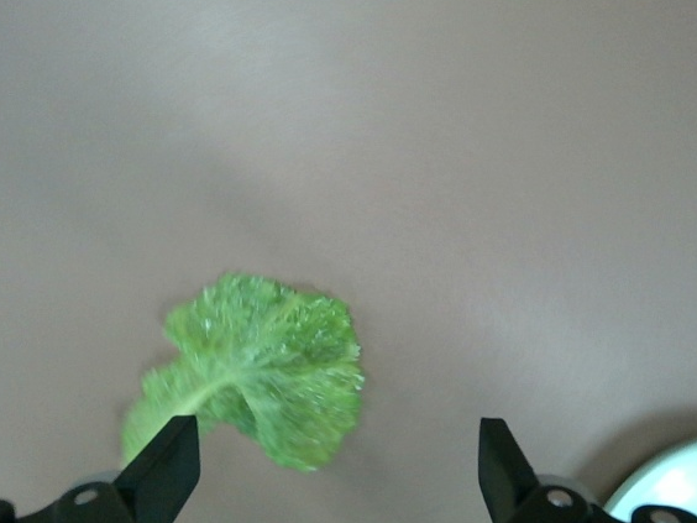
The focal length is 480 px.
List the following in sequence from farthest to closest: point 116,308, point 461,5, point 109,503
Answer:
point 116,308 → point 461,5 → point 109,503

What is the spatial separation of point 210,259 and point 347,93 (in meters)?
0.136

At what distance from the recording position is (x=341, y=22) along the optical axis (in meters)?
0.293

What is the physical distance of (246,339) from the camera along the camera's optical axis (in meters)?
0.303

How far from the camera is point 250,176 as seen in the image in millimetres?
304

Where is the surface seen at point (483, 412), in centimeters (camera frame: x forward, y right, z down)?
(32.3, 9.3, 10.3)

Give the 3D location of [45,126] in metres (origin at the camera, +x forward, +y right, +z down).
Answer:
(0.299, -0.186, -0.083)

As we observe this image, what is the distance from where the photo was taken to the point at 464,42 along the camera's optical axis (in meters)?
0.294

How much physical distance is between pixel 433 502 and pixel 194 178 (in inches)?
10.65

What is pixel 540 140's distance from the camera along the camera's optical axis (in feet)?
0.990

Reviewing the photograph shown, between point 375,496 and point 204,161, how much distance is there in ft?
0.824

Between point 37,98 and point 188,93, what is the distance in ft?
0.298

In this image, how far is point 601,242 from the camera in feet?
1.016

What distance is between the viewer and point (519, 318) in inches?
12.41

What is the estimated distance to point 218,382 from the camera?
29.9cm

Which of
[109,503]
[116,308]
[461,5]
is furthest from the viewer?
[116,308]

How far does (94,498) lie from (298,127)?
0.781 feet

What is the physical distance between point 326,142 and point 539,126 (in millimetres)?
136

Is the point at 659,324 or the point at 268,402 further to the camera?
the point at 659,324

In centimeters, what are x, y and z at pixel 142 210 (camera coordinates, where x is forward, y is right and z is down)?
(30.6, -12.9, -3.2)

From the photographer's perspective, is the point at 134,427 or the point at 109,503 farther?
the point at 134,427

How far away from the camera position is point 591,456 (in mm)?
326

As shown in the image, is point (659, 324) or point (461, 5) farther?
point (659, 324)
